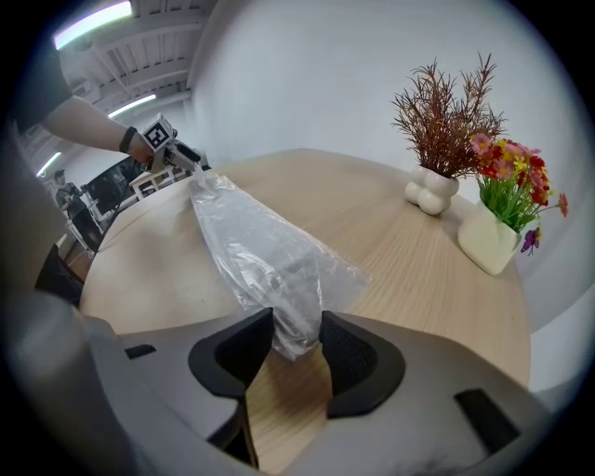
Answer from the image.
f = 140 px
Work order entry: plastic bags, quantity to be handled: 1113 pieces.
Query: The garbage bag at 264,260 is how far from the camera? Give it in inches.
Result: Looks like 5.7 in.
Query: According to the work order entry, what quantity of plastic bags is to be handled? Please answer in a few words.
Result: 1113 pieces
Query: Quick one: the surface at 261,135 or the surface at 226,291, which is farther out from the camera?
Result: I'd go with the surface at 261,135.
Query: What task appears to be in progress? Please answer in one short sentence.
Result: A plastic bag is apparently being held and spread out using two grippers.
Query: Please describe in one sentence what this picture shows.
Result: A gripper in the foreground and another hand-held device at the far left hold a translucent plastic bag over a light wooden table, with two vases of decorative plants standing to the right.
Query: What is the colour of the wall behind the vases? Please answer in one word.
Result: White
